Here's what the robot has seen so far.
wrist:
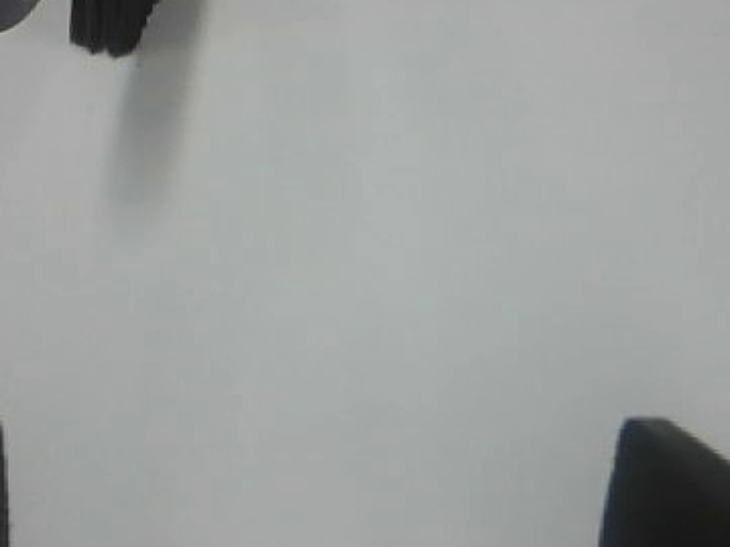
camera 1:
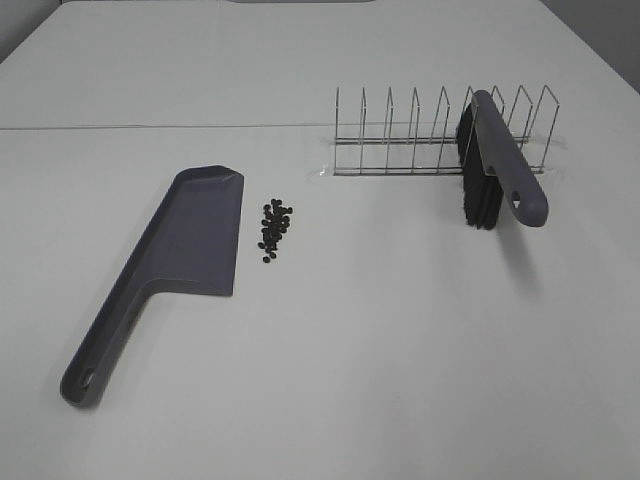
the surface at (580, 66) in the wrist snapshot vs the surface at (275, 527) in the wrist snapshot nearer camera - The surface at (275, 527) in the wrist snapshot.
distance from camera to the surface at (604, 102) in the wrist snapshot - 51.9 centimetres.
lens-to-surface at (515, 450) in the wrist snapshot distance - 39.7 centimetres.
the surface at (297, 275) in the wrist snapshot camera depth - 43.8 centimetres.
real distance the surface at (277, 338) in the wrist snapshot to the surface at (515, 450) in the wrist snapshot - 10.4 centimetres.
